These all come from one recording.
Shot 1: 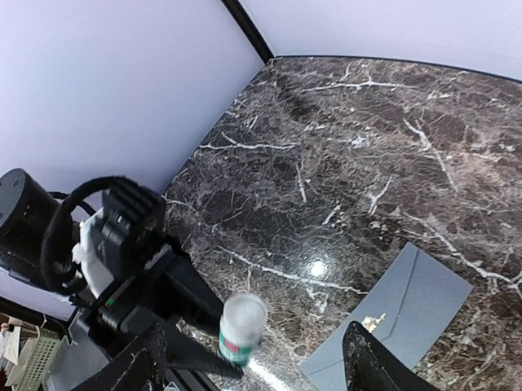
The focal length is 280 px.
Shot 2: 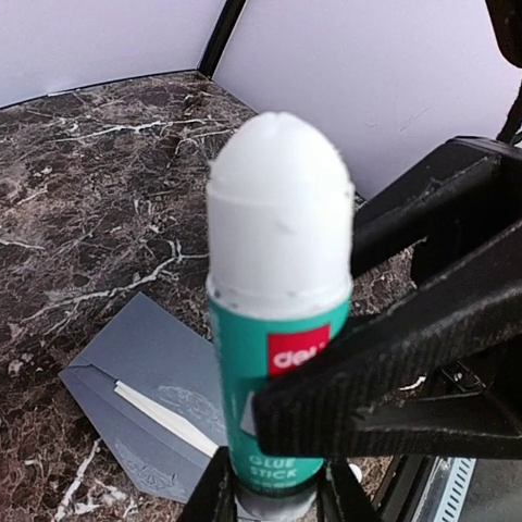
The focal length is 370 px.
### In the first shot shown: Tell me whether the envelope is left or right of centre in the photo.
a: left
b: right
b

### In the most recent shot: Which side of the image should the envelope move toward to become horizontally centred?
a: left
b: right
b

